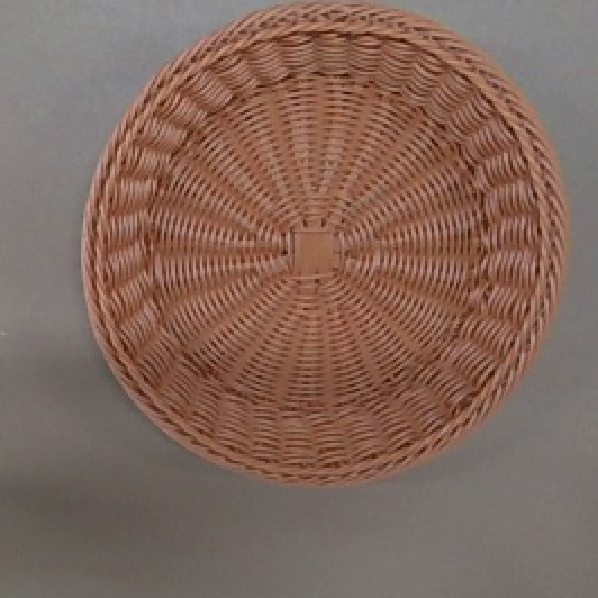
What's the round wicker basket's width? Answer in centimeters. About 28.9 cm.
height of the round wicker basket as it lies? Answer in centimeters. About 6.0 cm.
